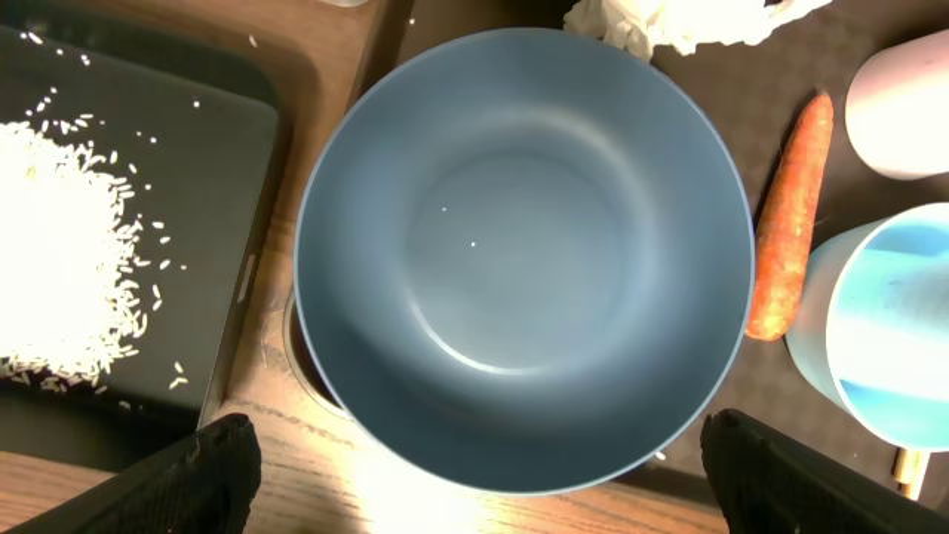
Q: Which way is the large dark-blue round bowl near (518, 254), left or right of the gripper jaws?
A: right
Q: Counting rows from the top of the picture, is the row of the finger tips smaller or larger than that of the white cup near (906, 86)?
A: Larger
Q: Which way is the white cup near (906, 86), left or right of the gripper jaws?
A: right
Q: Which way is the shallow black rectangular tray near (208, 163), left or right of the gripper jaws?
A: left
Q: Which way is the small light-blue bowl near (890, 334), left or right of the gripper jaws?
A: right
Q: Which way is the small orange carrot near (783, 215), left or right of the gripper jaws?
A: right
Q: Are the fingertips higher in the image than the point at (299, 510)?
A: Yes
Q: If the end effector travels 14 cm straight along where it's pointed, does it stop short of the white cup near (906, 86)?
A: Yes
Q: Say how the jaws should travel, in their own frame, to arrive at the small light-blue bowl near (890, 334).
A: Right 18.8 cm; down 5.0 cm; forward 11.1 cm
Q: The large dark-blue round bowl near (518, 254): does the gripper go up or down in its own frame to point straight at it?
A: Down
